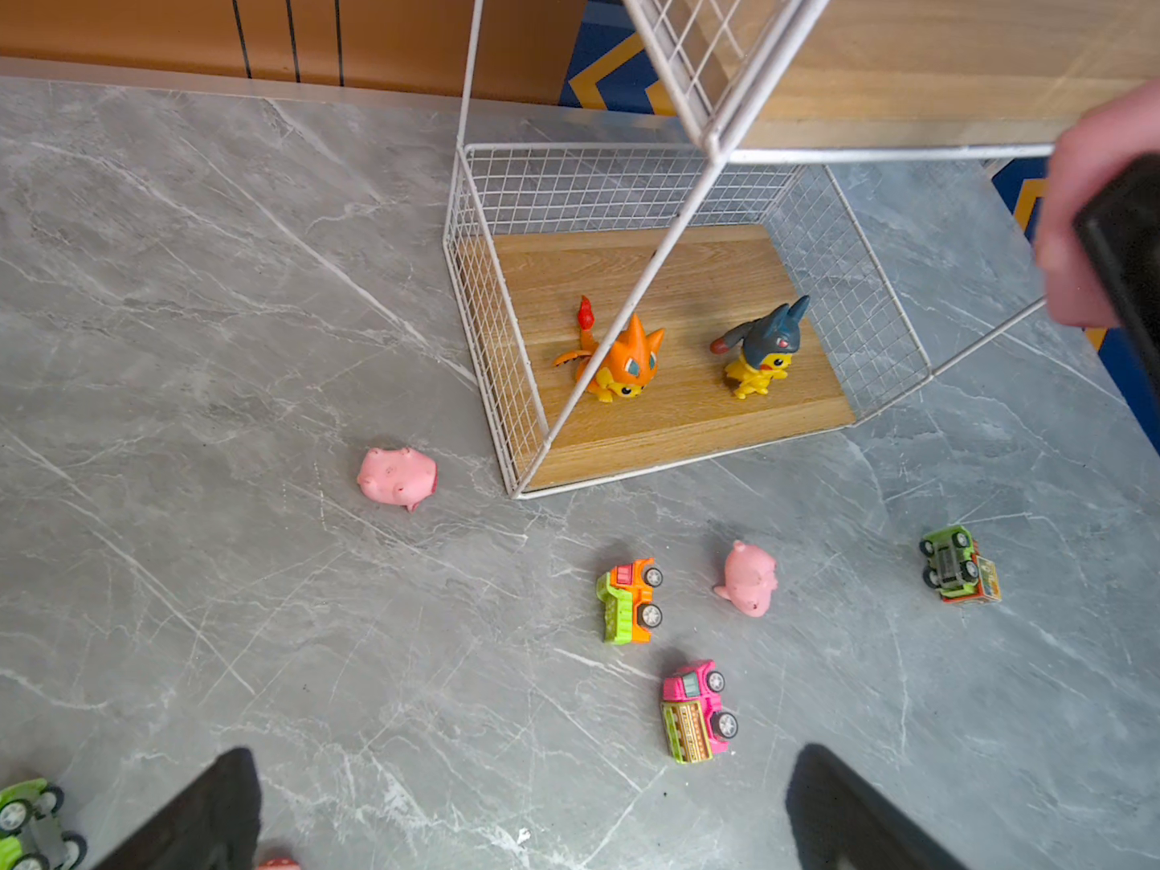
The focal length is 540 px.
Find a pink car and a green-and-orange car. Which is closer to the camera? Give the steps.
Pink car: pixel (700, 725), depth ≈ 30.5 cm
Green-and-orange car: pixel (14, 851), depth ≈ 21.6 cm
Depths: 21.6 < 30.5
Closer to the camera: green-and-orange car
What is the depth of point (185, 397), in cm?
32.4
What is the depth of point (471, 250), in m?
0.403
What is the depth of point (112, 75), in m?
0.392
